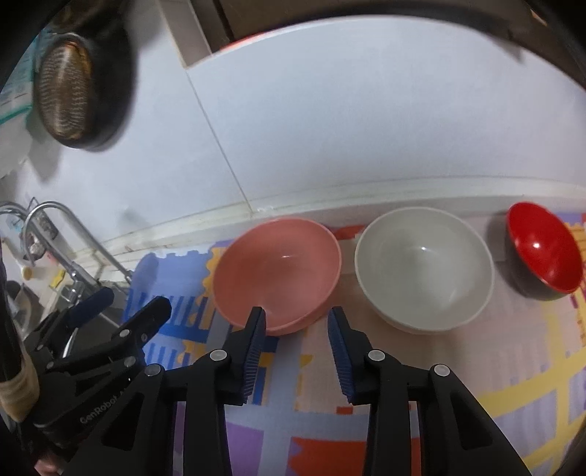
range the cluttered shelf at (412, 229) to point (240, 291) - No cluttered shelf in view.
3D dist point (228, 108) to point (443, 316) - 29.5 cm.
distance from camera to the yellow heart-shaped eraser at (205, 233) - No yellow heart-shaped eraser in view.
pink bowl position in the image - (276, 272)
